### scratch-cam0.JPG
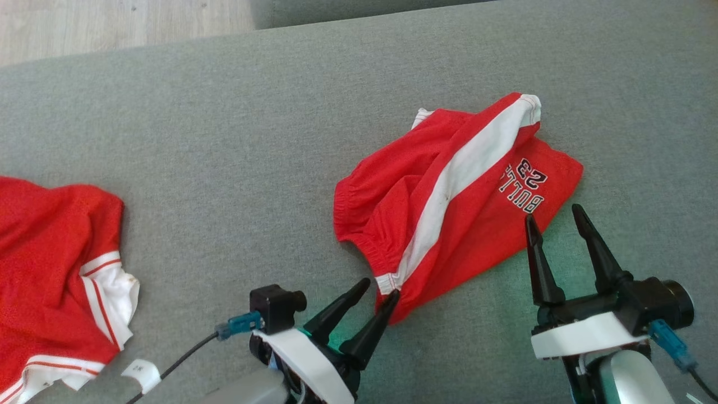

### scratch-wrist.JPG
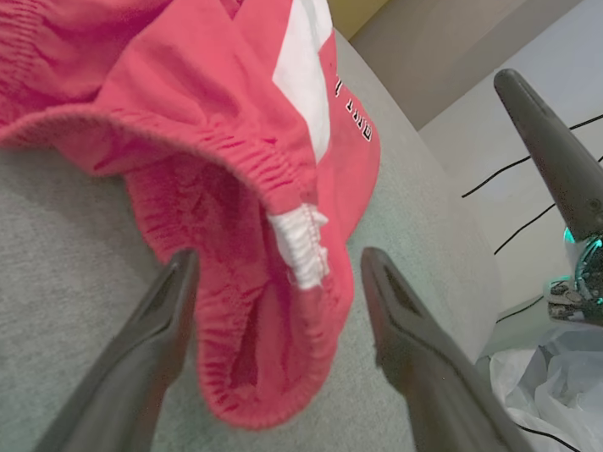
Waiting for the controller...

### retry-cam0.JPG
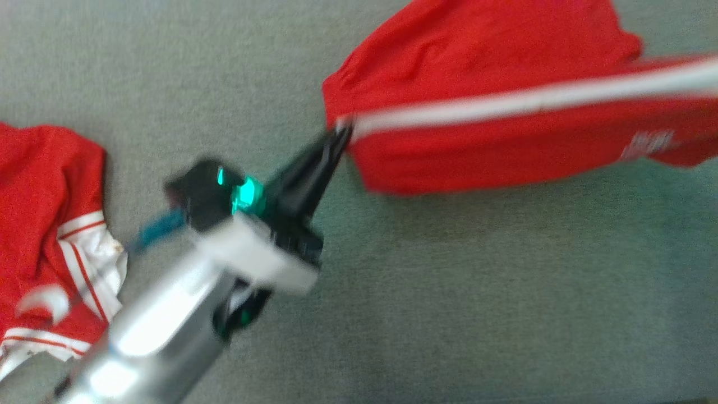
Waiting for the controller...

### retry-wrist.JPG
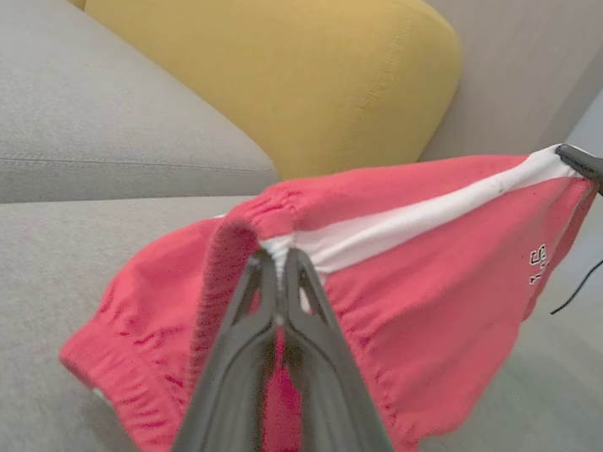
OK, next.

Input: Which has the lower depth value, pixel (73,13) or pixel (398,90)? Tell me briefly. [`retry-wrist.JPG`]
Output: Between pixel (398,90) and pixel (73,13), the nearer to the camera turns out to be pixel (398,90).
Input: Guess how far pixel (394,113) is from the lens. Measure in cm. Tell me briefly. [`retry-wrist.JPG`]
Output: The camera is separated from pixel (394,113) by 73.8 cm.
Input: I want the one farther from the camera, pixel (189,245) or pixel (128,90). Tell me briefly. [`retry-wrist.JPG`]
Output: Between pixel (189,245) and pixel (128,90), the object deeper in the scene is pixel (128,90).
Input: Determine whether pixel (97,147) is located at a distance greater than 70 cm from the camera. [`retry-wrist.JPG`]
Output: No
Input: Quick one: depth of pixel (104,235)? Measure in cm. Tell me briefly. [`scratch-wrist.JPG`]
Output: Pixel (104,235) lies at roughly 13.1 cm from the camera.
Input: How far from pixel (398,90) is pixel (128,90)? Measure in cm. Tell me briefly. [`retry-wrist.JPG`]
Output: The real-world distance between pixel (128,90) and pixel (398,90) is approximately 43.8 cm.
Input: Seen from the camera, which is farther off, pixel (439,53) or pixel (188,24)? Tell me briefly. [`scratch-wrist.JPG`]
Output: Measured from the camera, the farther of pixel (439,53) and pixel (188,24) is pixel (439,53).
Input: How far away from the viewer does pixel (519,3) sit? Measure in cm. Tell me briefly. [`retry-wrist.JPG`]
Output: Pixel (519,3) appears at a camera distance of 81.2 cm.
